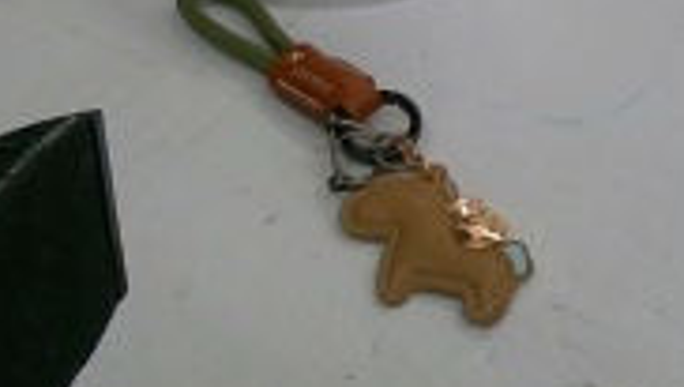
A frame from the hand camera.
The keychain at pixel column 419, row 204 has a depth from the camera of 9.1 inches.
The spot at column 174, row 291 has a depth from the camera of 8.9 inches.
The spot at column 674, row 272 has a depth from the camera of 8.5 inches.
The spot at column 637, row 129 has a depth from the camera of 10.0 inches.
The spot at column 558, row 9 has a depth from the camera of 11.9 inches.
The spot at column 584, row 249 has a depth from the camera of 8.8 inches.
